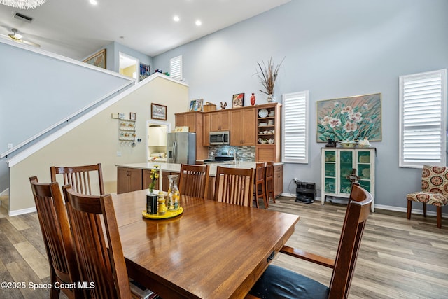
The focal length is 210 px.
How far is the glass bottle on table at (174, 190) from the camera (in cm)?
154.6
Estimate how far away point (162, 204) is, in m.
1.449
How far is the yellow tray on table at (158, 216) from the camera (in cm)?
142.2
